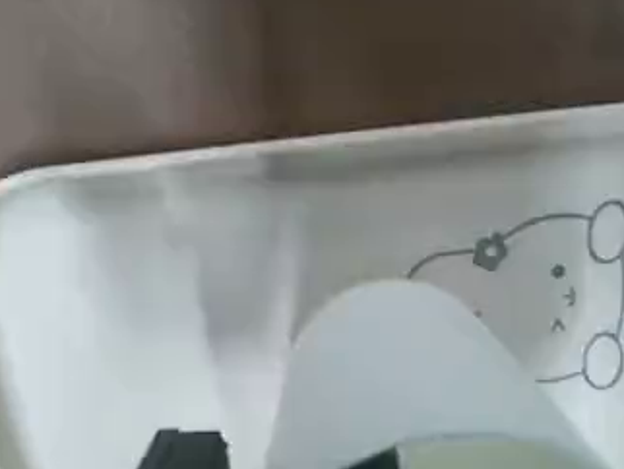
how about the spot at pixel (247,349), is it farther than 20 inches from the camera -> nope
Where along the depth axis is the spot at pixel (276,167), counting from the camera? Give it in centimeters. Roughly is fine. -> Close to 19 centimeters.
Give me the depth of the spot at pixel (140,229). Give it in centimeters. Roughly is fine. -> About 20 centimeters.
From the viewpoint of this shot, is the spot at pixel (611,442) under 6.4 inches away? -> nope
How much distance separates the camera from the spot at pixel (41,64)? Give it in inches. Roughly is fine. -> Roughly 7 inches.
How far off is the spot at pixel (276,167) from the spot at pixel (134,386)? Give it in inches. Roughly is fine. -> Around 3 inches, point to point.
